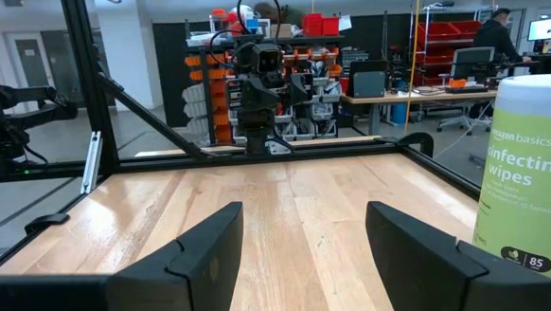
(1) Tell me the depth offset from the spot at column 131, row 224 to the spot at column 326, row 70. Reply in plain English.
Solution: By about 1760 mm.
(2) Where along the depth axis is the spot at column 354, row 121, counting from the camera? Reply in plain English.
Solution: The camera is 4116 mm from the spot at column 354, row 121.
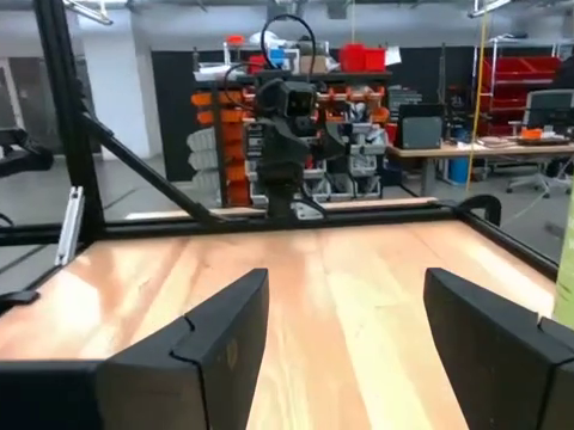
(3) Tell me the depth offset from the spot at column 96, row 314 to the spot at column 347, row 66. Reply in plain English.
Solution: By about 1808 mm.
(4) Where along the depth axis is the spot at column 439, row 324, counting from the camera? Reply in plain English.
Solution: The camera is 93 mm from the spot at column 439, row 324.
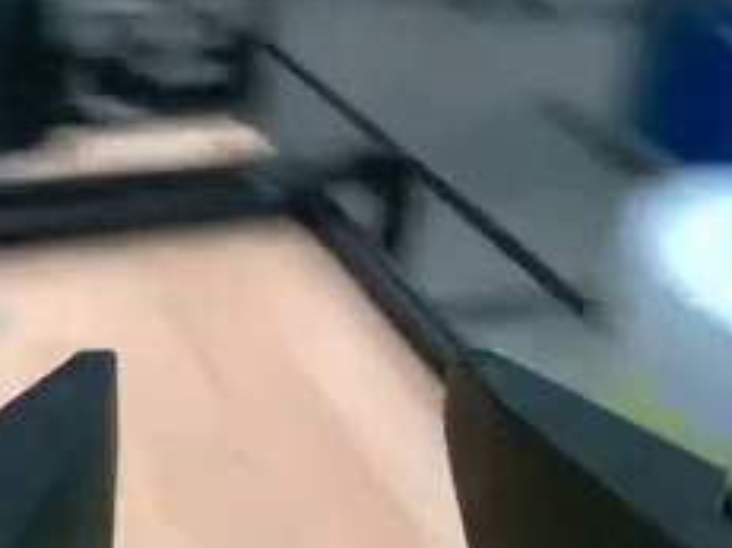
(5) Tell me the depth offset from the spot at column 4, row 49 to the spot at column 267, row 489. Reply in plain English.
Solution: By about 258 mm.
(6) Where along the depth axis is the spot at column 334, row 362, counting from the camera? Reply in plain English.
Solution: The camera is 561 mm from the spot at column 334, row 362.
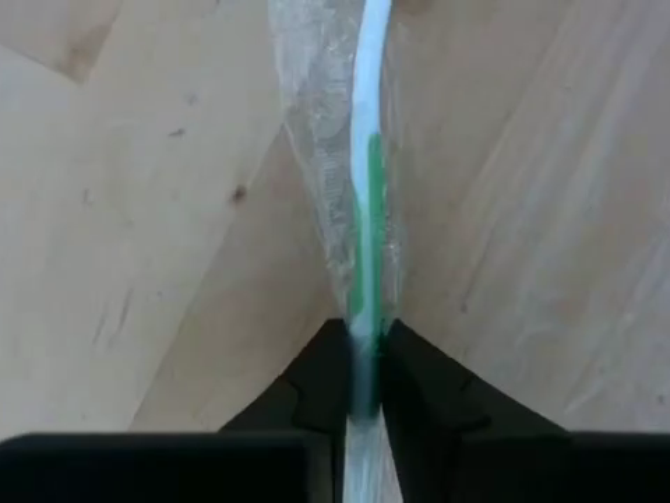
(7) Where along the depth axis is the spot at column 239, row 37, counting from the camera? Reply in plain English.
Solution: The camera is 101 mm from the spot at column 239, row 37.
